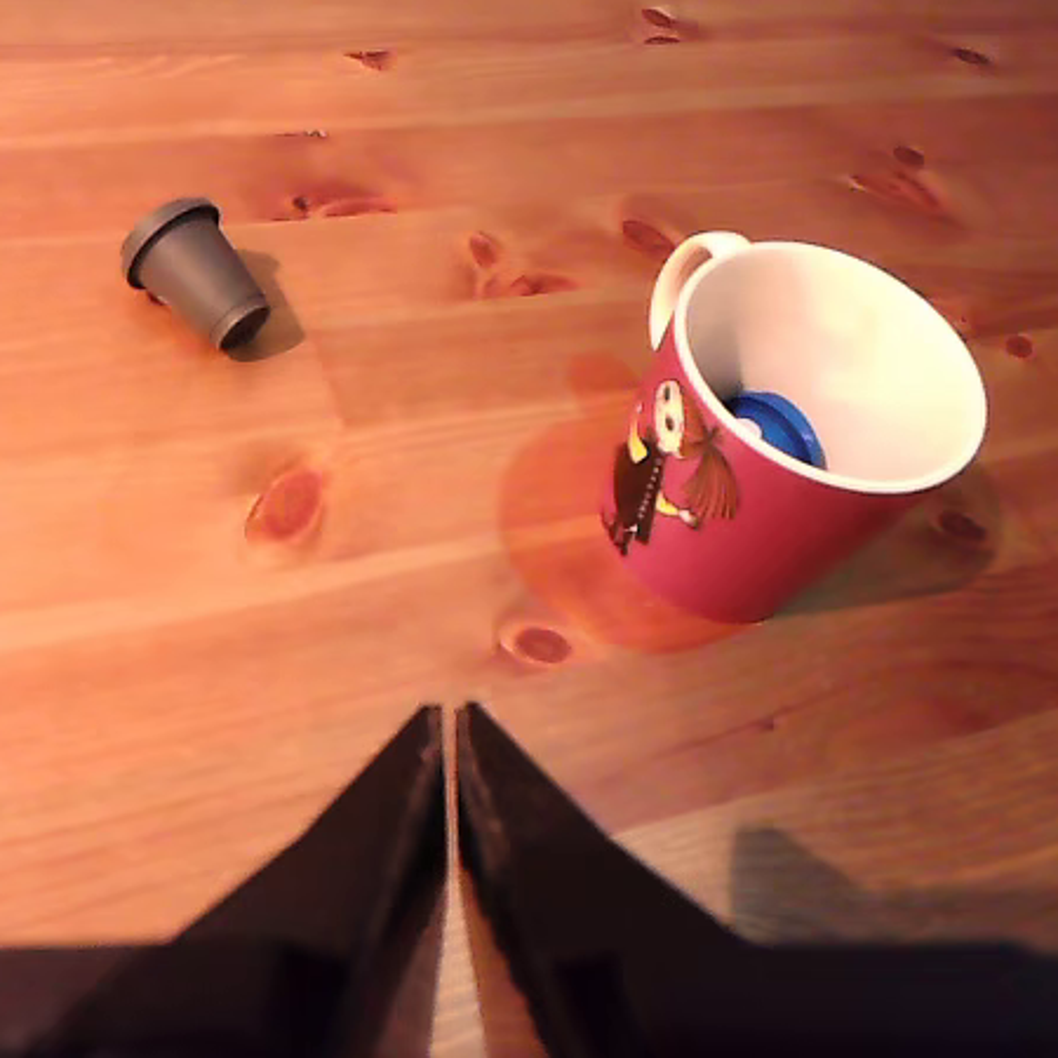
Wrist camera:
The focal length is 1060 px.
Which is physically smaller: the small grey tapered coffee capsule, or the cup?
small grey tapered coffee capsule
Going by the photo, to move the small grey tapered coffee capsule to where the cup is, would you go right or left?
right
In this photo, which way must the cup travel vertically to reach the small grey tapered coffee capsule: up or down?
up
